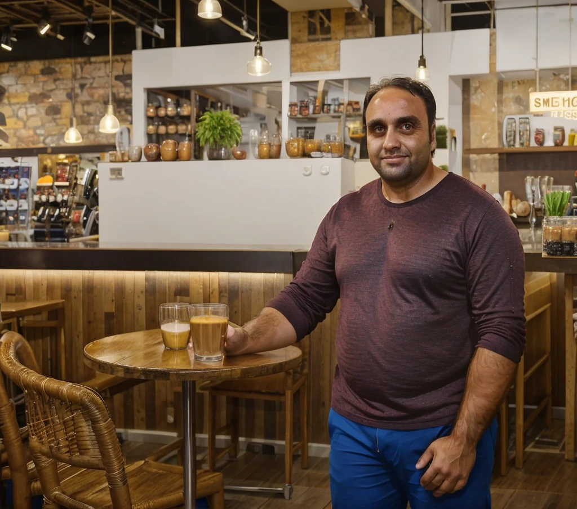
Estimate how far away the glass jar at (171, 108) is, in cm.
986.7
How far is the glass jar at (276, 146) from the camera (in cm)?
610.2
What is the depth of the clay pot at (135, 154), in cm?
650.8
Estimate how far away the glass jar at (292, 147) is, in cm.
601.2
